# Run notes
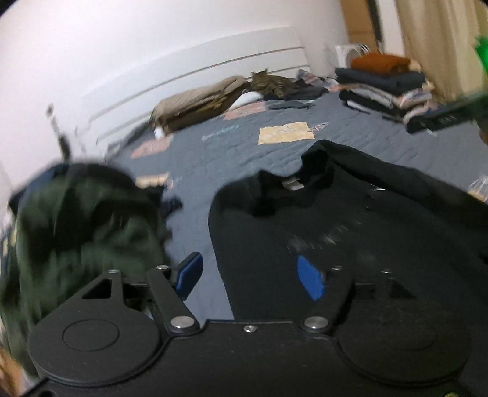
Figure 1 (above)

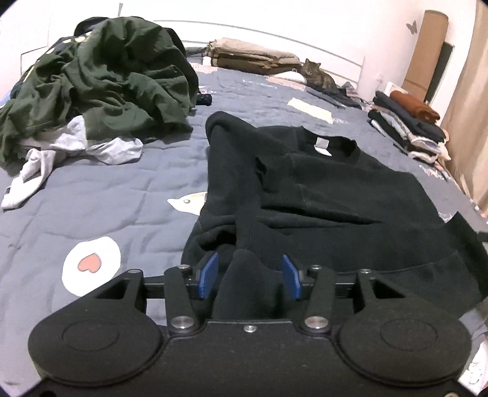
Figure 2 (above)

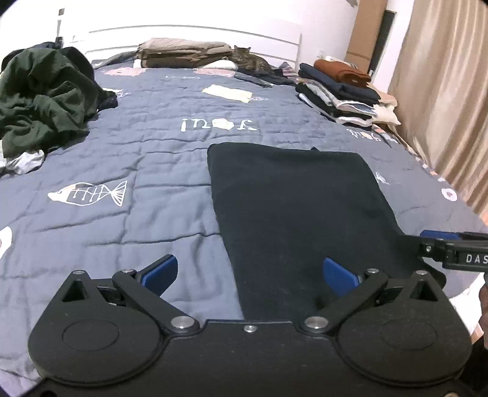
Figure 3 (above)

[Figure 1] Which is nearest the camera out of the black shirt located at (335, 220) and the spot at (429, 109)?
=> The black shirt located at (335, 220), it seems.
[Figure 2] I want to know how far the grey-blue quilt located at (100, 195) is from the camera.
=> Roughly 0.254m from the viewpoint.
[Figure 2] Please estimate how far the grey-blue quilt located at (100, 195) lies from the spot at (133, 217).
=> They're about 0.067m apart.
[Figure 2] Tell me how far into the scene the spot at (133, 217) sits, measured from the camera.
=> Somewhere near 0.242m.
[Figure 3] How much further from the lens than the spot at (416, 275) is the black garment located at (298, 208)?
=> The black garment located at (298, 208) sits 0.186m further back.
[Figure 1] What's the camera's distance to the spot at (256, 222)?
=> Roughly 0.364m.
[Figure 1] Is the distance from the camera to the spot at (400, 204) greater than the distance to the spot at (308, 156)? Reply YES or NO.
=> NO
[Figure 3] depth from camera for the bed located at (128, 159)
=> Close to 0.368m.
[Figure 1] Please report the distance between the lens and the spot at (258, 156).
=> That's 0.684m.
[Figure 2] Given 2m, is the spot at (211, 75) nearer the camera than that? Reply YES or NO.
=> YES
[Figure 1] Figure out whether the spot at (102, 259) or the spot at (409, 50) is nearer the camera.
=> The spot at (102, 259) is in front.
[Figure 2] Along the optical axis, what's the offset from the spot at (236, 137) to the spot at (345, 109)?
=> The spot at (345, 109) is 0.748m farther back.
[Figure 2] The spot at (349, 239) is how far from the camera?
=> About 0.257m from the camera.
